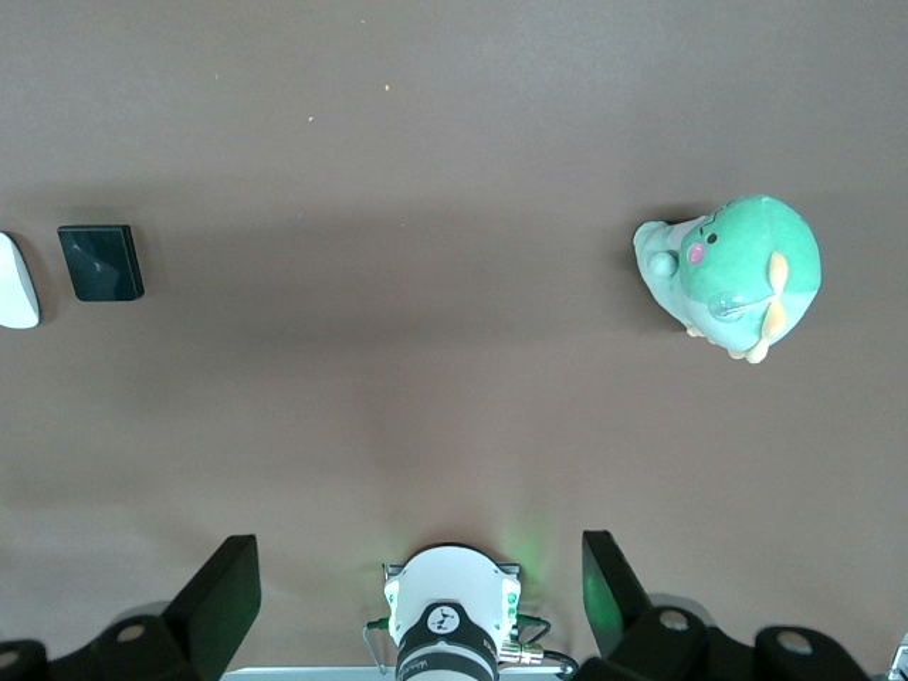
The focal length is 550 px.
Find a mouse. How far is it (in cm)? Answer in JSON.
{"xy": [20, 312], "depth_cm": 62.7}
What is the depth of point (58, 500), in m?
0.74
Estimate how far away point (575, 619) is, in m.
0.78
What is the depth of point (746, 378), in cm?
63.1
